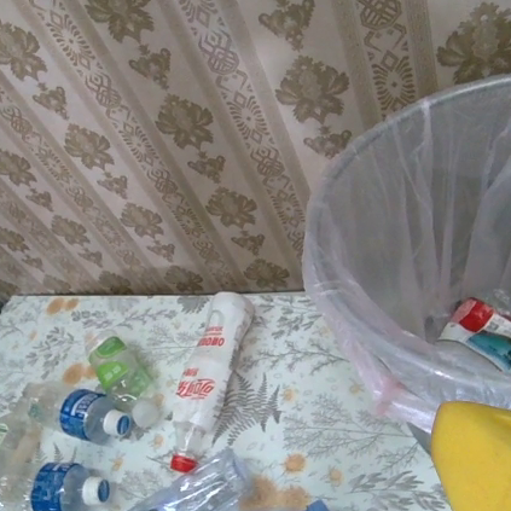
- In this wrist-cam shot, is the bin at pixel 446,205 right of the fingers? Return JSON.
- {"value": true}
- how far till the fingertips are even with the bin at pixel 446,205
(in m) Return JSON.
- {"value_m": 0.339}
